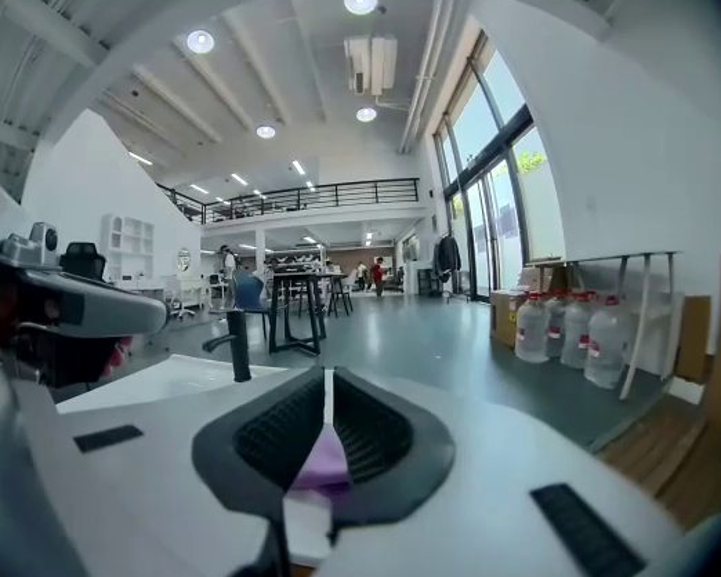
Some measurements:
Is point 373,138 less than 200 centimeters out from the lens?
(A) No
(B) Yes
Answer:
(A) No
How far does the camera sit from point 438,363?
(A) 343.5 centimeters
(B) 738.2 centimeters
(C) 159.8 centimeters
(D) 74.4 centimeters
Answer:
(C) 159.8 centimeters
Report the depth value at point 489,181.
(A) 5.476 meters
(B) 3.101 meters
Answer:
(B) 3.101 meters
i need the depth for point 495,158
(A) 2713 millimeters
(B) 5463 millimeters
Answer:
(A) 2713 millimeters
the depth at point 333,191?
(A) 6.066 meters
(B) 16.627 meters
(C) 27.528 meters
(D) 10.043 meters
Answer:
(A) 6.066 meters
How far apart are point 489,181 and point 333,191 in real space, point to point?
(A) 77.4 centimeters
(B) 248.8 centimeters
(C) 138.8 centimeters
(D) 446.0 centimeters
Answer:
(D) 446.0 centimeters
